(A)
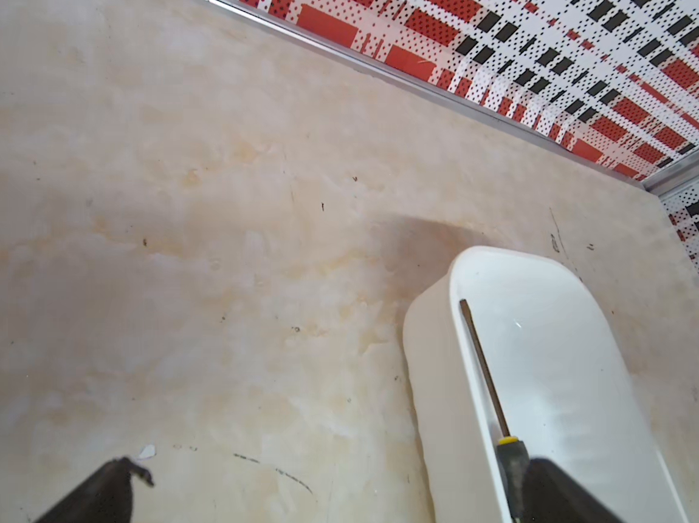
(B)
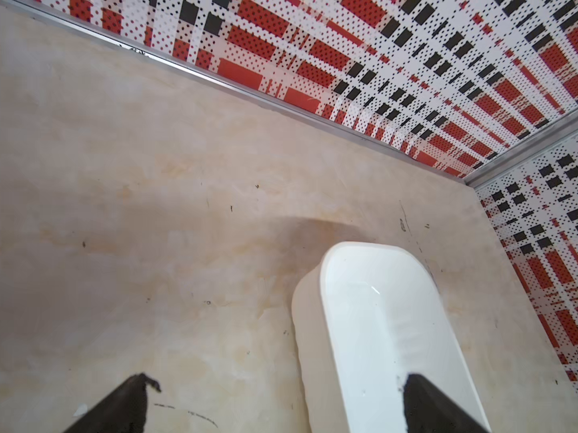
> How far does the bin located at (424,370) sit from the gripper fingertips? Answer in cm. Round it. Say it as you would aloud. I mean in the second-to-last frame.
Eighteen centimetres.
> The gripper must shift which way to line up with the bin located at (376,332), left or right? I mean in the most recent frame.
Right.
